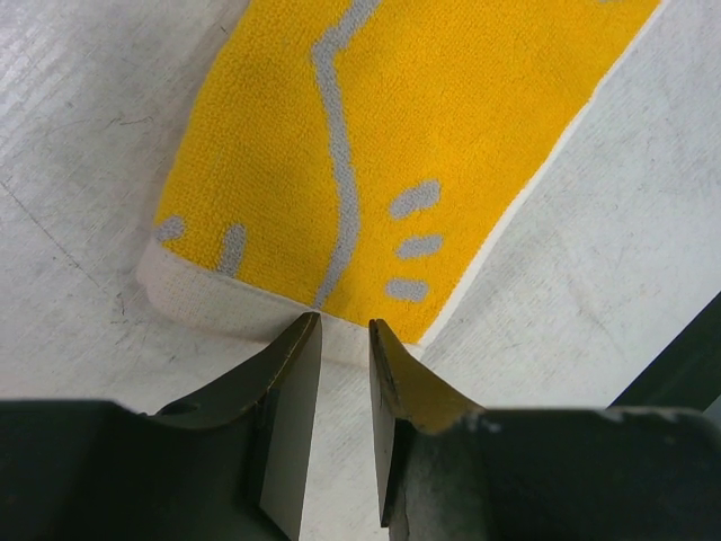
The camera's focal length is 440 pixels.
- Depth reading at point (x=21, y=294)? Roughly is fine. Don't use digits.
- Five inches.
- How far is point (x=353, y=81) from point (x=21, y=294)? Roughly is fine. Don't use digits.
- Five inches.
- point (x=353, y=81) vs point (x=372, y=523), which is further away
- Point (x=372, y=523).
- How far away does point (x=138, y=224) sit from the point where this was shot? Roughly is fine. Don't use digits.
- Five inches.
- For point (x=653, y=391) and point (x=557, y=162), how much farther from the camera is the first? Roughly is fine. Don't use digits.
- Five inches.
